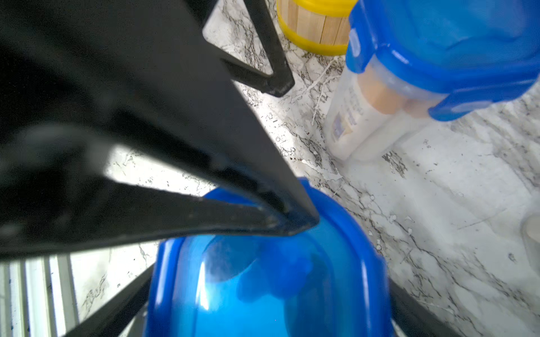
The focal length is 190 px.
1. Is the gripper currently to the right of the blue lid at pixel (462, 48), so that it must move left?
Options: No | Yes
No
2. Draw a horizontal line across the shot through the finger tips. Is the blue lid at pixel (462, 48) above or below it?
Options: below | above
above
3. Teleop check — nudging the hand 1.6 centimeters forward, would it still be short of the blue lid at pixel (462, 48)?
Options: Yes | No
Yes
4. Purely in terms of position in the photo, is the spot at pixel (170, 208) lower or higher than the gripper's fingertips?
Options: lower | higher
higher
